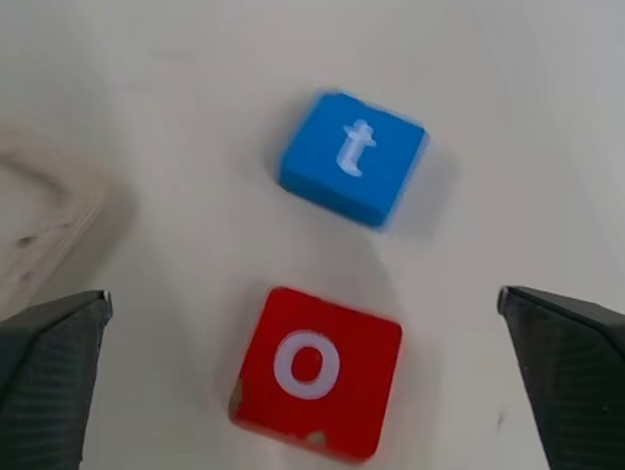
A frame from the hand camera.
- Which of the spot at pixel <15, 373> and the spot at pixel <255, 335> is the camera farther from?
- Probably the spot at pixel <255, 335>.
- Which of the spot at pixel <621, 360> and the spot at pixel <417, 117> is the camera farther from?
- Probably the spot at pixel <417, 117>.
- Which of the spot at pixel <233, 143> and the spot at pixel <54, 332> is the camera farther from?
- Probably the spot at pixel <233, 143>.
